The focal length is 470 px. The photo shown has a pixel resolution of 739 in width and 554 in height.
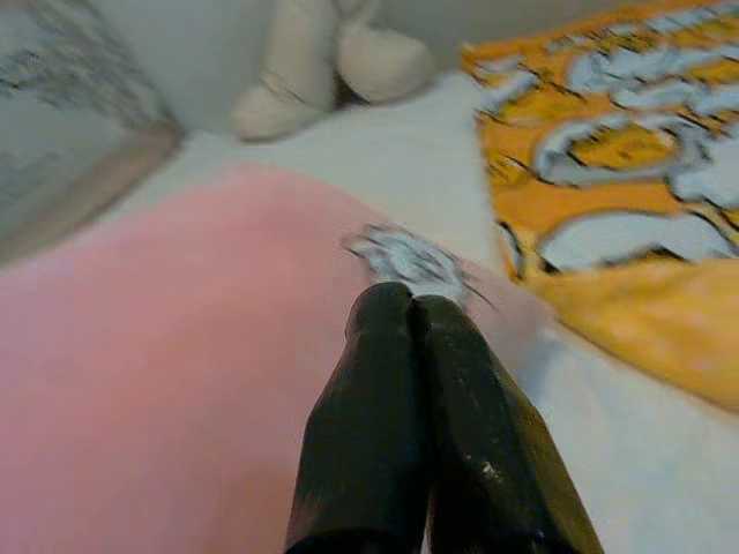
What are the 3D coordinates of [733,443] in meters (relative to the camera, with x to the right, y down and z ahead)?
(0.195, 0.091, 0.250)

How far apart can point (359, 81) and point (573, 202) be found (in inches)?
25.05

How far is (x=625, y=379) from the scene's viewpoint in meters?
0.299

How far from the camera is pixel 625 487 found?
24.9 centimetres

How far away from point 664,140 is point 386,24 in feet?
2.204

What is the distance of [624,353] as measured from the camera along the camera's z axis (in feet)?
1.001

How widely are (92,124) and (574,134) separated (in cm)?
98.4

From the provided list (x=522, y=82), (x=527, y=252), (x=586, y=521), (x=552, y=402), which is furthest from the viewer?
(x=522, y=82)

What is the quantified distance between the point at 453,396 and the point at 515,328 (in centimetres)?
26.7

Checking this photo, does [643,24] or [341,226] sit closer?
[341,226]

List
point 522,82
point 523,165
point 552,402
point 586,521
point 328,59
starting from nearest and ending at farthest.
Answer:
1. point 586,521
2. point 552,402
3. point 523,165
4. point 522,82
5. point 328,59

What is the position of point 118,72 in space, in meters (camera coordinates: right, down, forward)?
(-0.613, -0.493, 1.133)

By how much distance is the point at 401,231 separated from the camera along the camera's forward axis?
29.5cm

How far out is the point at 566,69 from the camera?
2.571 ft

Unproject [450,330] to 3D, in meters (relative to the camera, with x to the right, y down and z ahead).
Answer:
(0.013, 0.009, 0.076)

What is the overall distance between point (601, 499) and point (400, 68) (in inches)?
33.85

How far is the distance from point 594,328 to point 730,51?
0.632 metres

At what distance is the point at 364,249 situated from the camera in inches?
10.71

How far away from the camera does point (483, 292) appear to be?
29.1 centimetres

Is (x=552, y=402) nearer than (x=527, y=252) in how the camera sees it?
Yes

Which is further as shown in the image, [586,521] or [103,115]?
[103,115]

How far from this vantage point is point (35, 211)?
2.828 feet

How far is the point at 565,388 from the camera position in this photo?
12.02 inches
